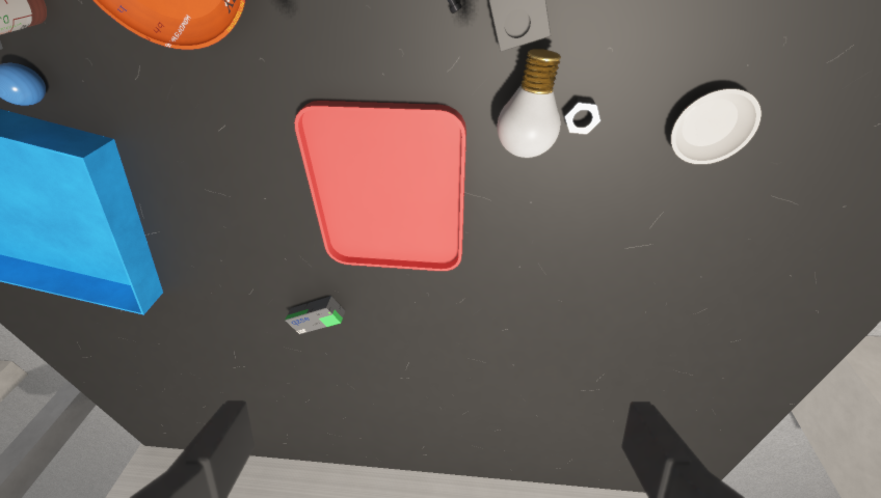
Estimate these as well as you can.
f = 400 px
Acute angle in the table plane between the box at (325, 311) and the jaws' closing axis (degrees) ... 27
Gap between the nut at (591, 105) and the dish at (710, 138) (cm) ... 6.1
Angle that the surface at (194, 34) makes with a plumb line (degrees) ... 57
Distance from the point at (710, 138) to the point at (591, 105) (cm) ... 11.4
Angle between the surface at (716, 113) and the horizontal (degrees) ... 0
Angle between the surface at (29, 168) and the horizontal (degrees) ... 0
